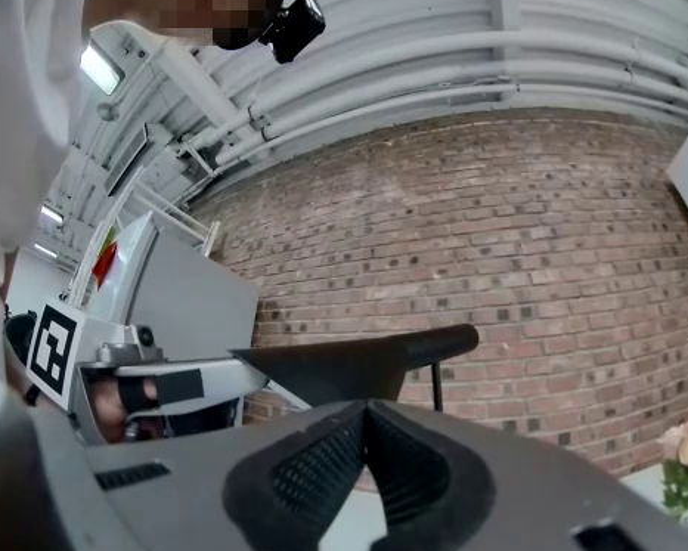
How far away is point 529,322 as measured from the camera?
554mm

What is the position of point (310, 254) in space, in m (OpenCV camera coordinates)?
(-0.154, -0.096, 1.036)

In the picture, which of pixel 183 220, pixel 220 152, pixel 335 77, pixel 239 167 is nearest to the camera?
pixel 335 77

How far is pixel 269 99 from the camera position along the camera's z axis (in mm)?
1112

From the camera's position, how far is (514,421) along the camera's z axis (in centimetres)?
46.5

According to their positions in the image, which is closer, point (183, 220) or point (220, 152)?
point (183, 220)

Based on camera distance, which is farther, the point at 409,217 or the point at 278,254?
the point at 278,254

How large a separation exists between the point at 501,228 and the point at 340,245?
0.660 m

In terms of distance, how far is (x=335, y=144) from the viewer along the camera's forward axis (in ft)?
4.492

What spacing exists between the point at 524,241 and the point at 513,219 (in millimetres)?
106

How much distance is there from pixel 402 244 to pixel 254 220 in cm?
96.3

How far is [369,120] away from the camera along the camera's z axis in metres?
1.312

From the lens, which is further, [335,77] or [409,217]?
[335,77]

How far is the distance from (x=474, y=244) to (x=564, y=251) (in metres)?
0.338

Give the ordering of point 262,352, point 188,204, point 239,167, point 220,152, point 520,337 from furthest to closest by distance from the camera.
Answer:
point 188,204 → point 239,167 → point 220,152 → point 520,337 → point 262,352

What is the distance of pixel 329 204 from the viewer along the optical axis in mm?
1124

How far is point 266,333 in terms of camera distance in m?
0.967

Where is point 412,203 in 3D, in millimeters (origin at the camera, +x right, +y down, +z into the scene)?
(294, -317, 921)

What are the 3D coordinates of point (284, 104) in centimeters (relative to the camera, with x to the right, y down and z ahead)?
(-37.6, -101.6, 115.1)

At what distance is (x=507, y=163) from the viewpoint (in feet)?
2.645

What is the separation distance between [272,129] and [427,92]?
95.3 centimetres

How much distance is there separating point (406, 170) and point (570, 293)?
34.40 inches

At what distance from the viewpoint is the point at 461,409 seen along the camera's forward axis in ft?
1.796
